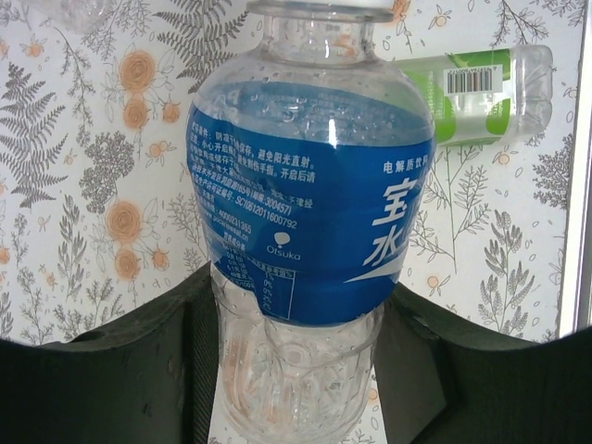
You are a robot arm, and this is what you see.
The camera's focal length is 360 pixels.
Query: Find out if the blue-label bottle at pixel x=309, y=204 is farther than 2 inches from the camera
Result: yep
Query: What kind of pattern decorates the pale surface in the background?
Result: Grey leaves and plants with orange flowers
Query: How far off is the point at x=77, y=129 from whoever took this picture in inches?
Result: 14.5 inches
Query: Which is the far one, the point at x=555, y=15 or the point at x=382, y=152?
Result: the point at x=555, y=15
Query: distance the point at x=505, y=128 and the blue-label bottle at pixel x=309, y=204
Give it in inches.
Result: 8.4 inches
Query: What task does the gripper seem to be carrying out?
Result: It seems to be grasping or picking up a plastic bottle.
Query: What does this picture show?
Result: A clear plastic bottle with a blue label sits between two dark gripper fingers, above a surface with a plant print where a green-labelled bottle also lies.
